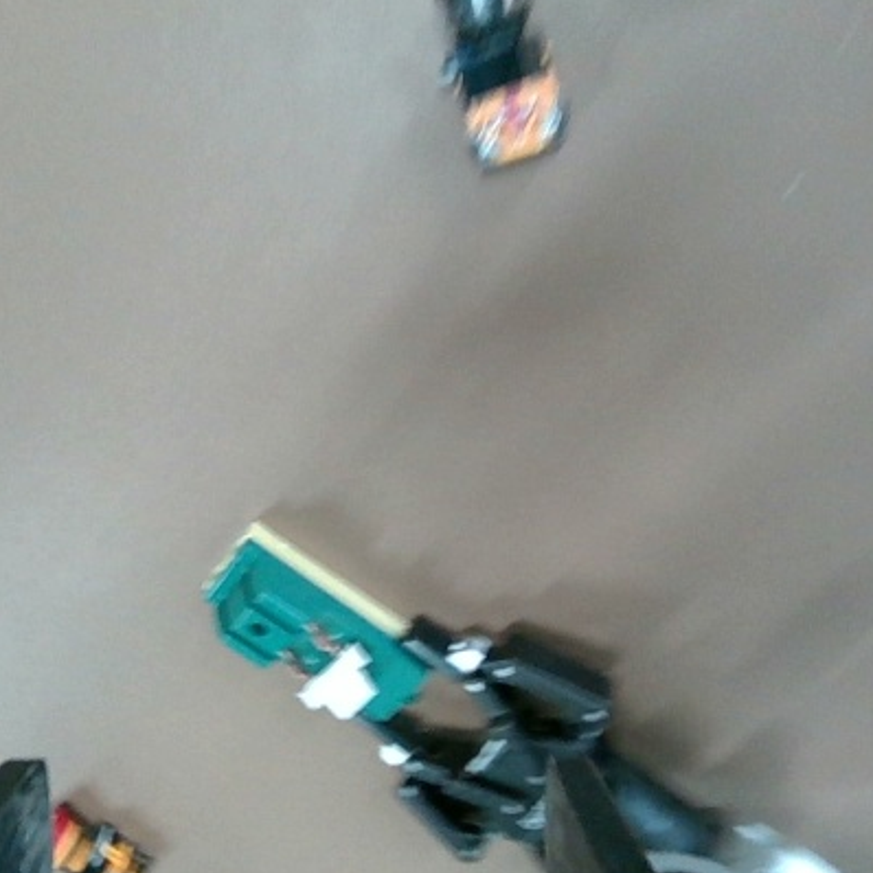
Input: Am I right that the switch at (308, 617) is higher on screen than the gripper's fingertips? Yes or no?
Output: yes
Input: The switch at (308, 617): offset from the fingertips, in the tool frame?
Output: left by 0.9 centimeters; down by 3.7 centimeters; forward by 24.8 centimeters
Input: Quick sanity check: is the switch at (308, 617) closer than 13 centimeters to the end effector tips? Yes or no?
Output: no
